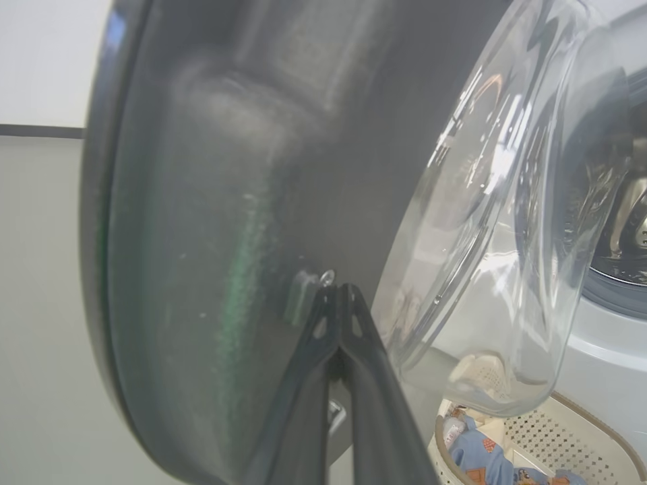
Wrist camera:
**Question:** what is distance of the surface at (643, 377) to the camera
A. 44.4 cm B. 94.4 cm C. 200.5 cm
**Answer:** A

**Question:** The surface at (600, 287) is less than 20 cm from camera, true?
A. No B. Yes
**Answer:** A

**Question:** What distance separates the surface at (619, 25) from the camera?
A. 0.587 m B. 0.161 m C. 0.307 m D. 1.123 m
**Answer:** C

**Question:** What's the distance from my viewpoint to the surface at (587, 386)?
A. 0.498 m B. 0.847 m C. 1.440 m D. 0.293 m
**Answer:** A

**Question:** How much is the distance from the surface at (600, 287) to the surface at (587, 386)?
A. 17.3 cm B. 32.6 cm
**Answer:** A

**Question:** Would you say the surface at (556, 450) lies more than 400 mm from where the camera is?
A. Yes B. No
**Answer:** A

